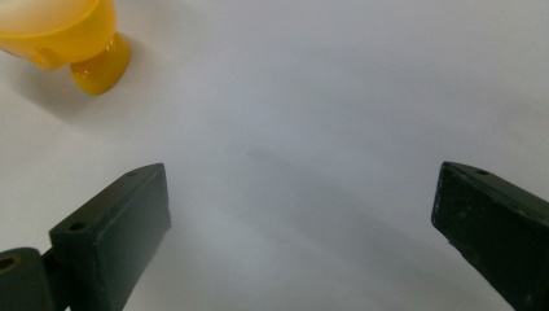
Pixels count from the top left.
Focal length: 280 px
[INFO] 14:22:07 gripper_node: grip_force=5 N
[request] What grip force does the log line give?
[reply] 5 N
[request] Which one is closer up, the point near 57,31 or pixel 167,108? Reply in plain English.
[reply] The point near 57,31, it seems.
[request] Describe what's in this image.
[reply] Two dark gripper fingers are open over a plain, pale surface, with part of a shiny yellow object at the top left.
[request] camera to pixel 281,14 distance pls
Round it. Reply in plain English.
[reply] Depth: 0.20 m.
[request] Can you tell if pixel 228,109 is more than 0.4 m away from the camera?
[reply] no
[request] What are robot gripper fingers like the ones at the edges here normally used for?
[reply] They're used to grasp and hold objects.
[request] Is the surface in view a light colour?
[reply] Yes, it's a pale greyish white.
